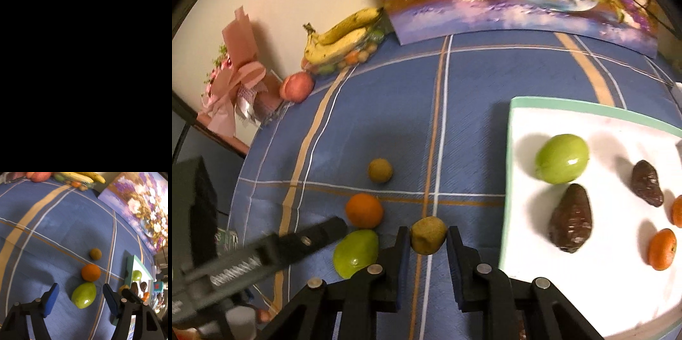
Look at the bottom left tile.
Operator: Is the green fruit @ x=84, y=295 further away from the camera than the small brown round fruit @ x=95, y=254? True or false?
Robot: False.
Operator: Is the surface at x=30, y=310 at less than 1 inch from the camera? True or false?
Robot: False.
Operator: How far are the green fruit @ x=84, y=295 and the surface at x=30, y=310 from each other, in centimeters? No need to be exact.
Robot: ~9 centimeters
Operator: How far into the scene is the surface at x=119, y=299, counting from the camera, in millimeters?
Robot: The camera is 70 millimeters from the surface at x=119, y=299.
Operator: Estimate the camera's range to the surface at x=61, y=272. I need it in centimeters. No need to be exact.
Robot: 13 centimeters, roughly.
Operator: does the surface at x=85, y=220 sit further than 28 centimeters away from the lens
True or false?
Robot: False.
